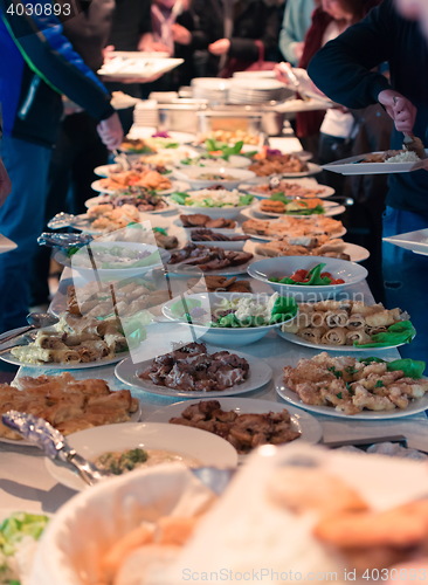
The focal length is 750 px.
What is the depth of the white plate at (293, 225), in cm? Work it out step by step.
Edges: (242, 227), (343, 225)
True size ≈ 37.4 cm
Apparent size = √((343 - 242)² + (227 - 225)²) = 101 px
Distance = focal length × true size / apparent size = 750 × 37.4 / 101 = 277.7 cm
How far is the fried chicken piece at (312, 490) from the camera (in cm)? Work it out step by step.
Edges: (270, 498), (367, 503)
True size ≈ 7.1 cm
Apparent size = √((367 - 270)² + (503 - 498)²) = 97 px
Distance = focal length × true size / apparent size = 750 × 7.1 / 97 = 54.9 cm
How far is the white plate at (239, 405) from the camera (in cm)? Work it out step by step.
Edges: (149, 412), (323, 437)
True size ≈ 30.5 cm
Apparent size = √((323 - 149)² + (437 - 412)²) = 176 px
Distance = focal length × true size / apparent size = 750 × 30.5 / 176 = 130.0 cm
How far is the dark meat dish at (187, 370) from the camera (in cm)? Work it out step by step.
Edges: (139, 374), (248, 373)
True size ≈ 21.1 cm
Apparent size = √((248 - 139)² + (374 - 373)²) = 109 px
Distance = focal length × true size / apparent size = 750 × 21.1 / 109 = 145.2 cm
